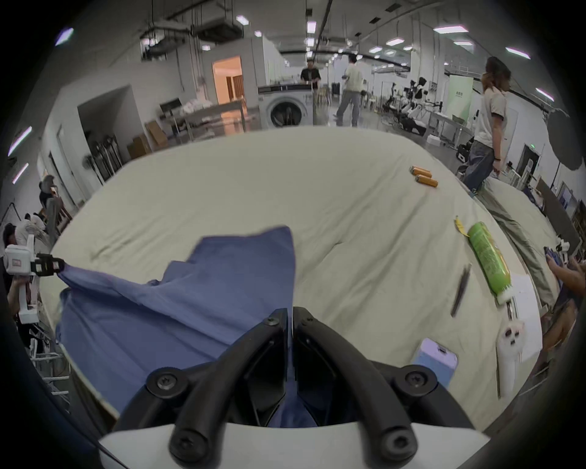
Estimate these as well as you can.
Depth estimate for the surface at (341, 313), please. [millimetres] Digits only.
195

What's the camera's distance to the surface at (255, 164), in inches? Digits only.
19.4

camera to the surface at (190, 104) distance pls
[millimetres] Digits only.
1507

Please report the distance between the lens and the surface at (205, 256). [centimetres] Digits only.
19.6

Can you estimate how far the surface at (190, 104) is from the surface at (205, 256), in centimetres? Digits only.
241.2

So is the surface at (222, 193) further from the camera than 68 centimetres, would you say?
no

